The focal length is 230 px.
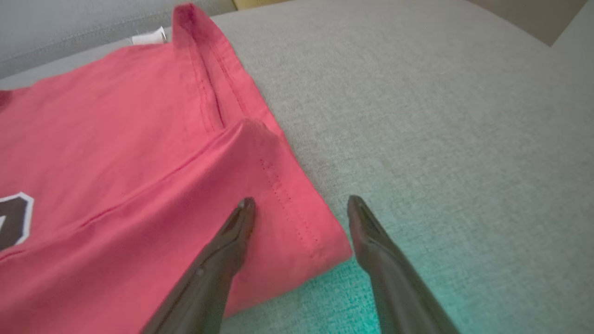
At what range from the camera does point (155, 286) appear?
9.7cm

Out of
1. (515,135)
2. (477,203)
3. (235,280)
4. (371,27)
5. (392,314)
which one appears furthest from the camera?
(371,27)

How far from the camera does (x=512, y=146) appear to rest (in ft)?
0.452

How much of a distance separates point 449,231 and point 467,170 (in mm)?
41

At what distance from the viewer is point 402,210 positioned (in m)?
0.117

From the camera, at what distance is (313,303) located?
3.88 inches

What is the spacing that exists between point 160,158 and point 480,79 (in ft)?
0.763

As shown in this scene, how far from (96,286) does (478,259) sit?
17.3cm

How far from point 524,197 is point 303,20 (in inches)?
9.26

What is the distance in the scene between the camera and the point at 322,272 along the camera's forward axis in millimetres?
99

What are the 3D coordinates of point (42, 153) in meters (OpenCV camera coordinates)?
(-0.163, -0.020, 0.139)

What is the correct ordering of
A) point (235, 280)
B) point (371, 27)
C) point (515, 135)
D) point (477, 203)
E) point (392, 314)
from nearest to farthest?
point (392, 314)
point (235, 280)
point (477, 203)
point (515, 135)
point (371, 27)

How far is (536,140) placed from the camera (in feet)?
0.461

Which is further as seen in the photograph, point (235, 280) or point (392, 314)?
point (235, 280)

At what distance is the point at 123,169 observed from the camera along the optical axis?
12.6cm

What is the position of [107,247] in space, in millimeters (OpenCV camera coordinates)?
(-83, 27, 98)

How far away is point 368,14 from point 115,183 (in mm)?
270

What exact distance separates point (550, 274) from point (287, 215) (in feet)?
0.425

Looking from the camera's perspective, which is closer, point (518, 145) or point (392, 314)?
point (392, 314)

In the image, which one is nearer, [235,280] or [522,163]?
[235,280]

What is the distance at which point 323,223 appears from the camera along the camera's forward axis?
104 mm

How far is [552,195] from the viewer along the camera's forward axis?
122 mm

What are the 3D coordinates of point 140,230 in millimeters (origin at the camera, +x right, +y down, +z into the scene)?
(-70, 20, 101)
